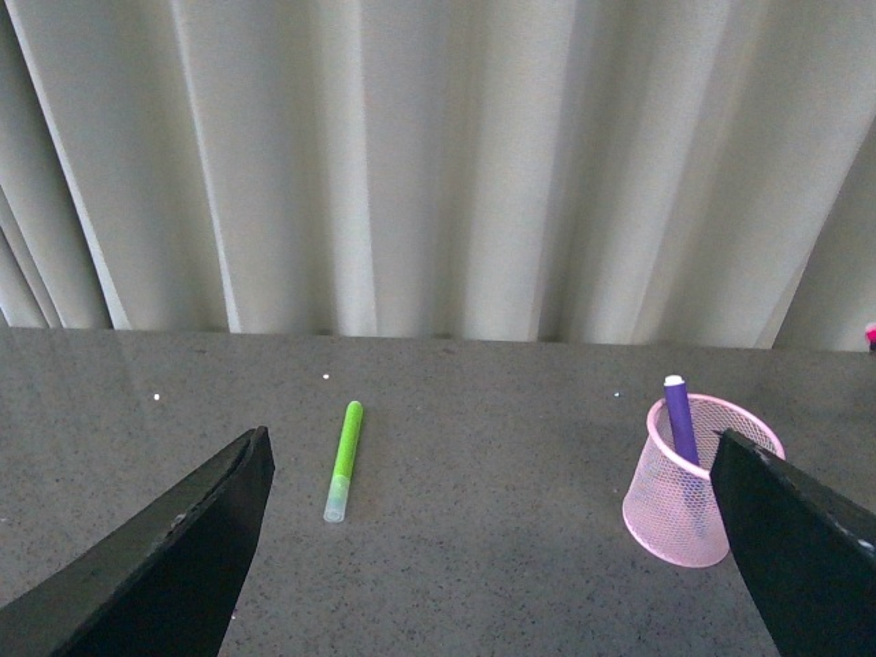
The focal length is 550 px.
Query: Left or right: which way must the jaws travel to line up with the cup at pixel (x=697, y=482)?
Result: right
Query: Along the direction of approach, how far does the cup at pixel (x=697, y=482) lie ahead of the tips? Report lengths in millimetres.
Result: 181
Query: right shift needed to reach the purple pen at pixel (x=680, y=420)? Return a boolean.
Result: True
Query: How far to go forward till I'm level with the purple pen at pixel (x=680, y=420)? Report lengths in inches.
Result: 9.2
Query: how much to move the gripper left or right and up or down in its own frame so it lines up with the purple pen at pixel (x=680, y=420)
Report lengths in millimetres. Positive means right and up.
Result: (168, -181)
